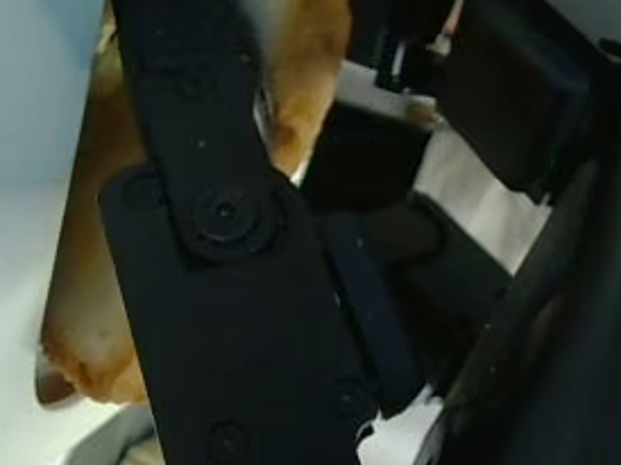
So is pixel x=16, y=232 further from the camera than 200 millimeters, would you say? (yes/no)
No
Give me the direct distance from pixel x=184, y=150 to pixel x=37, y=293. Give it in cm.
About 4.2 centimeters
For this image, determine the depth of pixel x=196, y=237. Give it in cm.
About 7.9 centimeters
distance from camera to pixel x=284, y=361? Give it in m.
About 0.074 meters
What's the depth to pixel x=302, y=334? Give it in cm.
About 7.5 centimeters
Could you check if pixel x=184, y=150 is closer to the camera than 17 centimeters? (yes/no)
Yes
